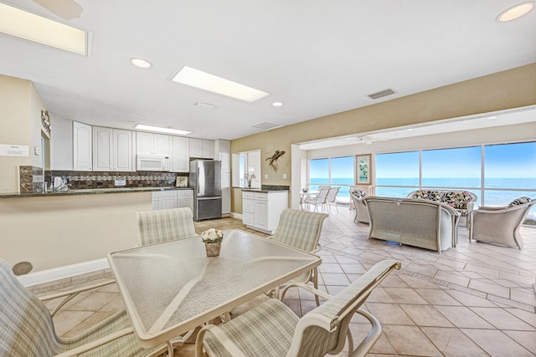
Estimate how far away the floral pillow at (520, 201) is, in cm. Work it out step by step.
Edges: (508, 204), (531, 198)
Real span ≈ 37.6 cm
Span in pixels = √((531 - 508)² + (204 - 198)²) = 24 px
Focal length ≈ 210 px
Depth = focal length × real span / span in pixels = 210 × 37.6 / 24 = 329.0 cm
